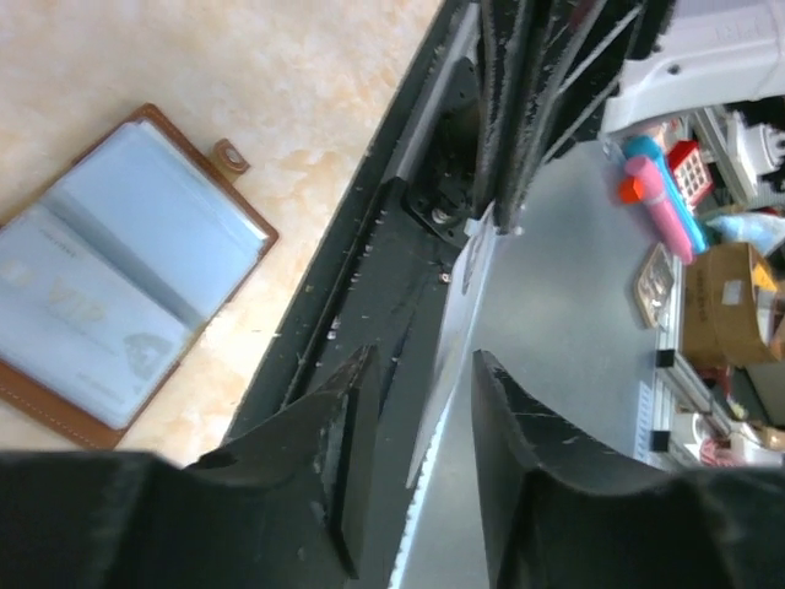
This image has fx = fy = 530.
Input: Does the TCP fall short of the white VIP card at column 34, row 297 after 9 centimetres along its heading? Write 1 for yes and 0 for no.
Output: 0
Input: gripper has to go left to reach the white VIP card at column 34, row 297? Write 1 for yes and 0 for no.
Output: 1
